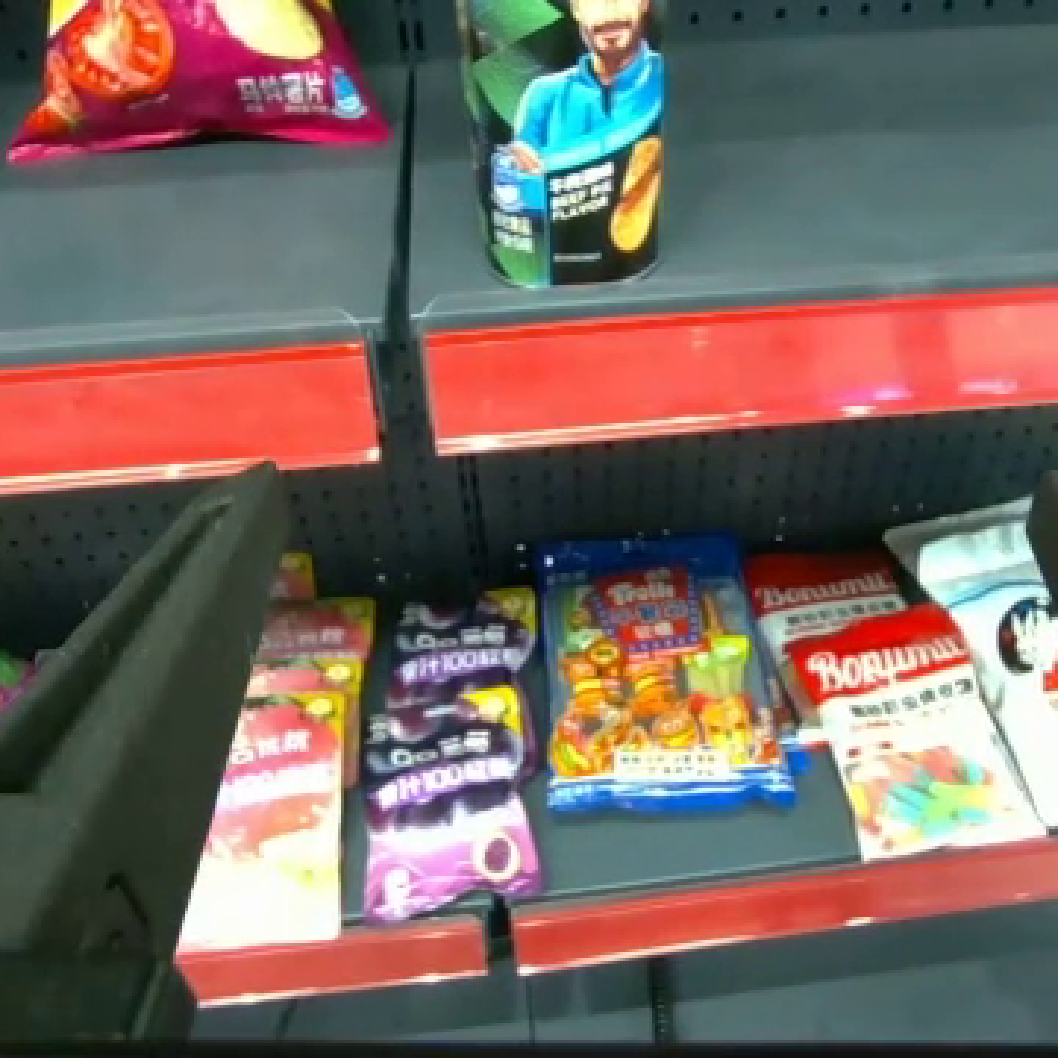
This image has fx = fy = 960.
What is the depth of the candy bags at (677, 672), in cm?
68.4
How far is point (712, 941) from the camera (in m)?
0.617
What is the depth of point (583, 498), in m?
0.760
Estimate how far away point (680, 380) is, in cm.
31.9
